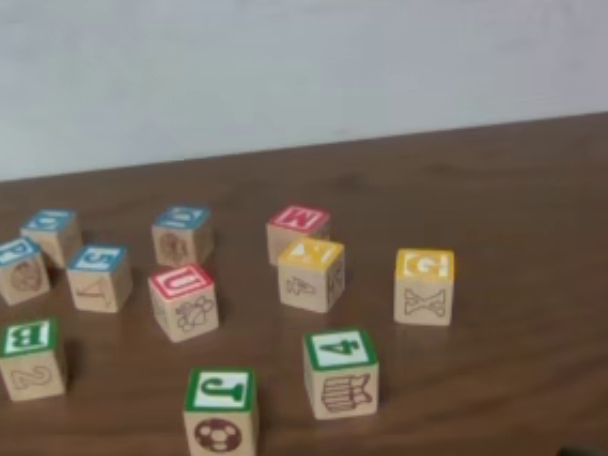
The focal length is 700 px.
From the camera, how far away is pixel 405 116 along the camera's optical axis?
0.634m

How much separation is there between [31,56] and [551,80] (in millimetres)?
439

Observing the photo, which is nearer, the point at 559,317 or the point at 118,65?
the point at 559,317

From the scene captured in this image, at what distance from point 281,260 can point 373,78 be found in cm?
26.2

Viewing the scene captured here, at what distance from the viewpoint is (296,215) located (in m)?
0.454

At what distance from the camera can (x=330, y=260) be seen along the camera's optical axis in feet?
1.322

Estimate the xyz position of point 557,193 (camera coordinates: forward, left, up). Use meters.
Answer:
(0.530, -0.175, 0.023)

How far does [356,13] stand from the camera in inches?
23.10

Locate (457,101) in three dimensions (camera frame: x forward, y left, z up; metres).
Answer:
(0.635, -0.127, 0.107)

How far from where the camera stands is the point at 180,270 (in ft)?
1.300

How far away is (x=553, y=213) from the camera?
505 millimetres

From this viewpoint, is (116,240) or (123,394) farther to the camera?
(116,240)

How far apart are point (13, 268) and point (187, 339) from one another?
125mm

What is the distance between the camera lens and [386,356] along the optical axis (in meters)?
0.376

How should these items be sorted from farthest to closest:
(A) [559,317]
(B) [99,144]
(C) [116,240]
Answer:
(B) [99,144] > (C) [116,240] > (A) [559,317]

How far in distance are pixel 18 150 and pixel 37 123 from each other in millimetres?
33

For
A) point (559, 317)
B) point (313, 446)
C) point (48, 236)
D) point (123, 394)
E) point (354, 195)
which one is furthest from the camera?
point (354, 195)

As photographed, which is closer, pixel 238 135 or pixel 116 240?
pixel 116 240

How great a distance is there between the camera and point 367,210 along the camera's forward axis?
1.710ft

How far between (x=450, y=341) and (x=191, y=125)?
32.1cm

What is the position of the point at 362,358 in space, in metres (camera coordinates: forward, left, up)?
(0.327, -0.026, -0.060)

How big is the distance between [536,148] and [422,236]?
170 millimetres

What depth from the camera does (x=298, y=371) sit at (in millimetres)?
366
